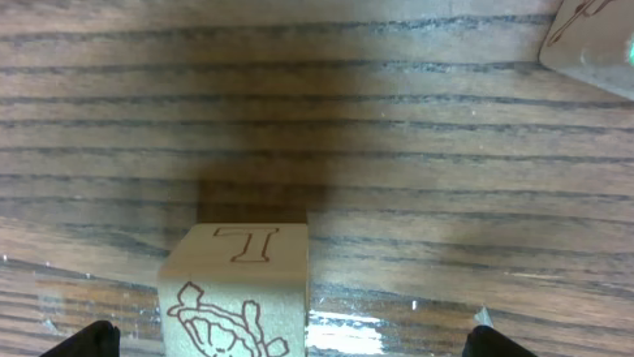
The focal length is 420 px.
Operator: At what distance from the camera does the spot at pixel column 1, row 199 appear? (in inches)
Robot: ~4.3 in.
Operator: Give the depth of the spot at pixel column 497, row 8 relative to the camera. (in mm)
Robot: ~97 mm.
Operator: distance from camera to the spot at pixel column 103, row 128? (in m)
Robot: ~0.105 m.
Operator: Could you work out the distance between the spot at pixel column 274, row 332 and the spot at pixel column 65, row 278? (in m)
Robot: ~0.074 m.
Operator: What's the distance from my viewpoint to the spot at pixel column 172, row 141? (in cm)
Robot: ~10.5 cm.
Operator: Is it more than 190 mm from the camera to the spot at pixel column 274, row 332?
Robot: No.
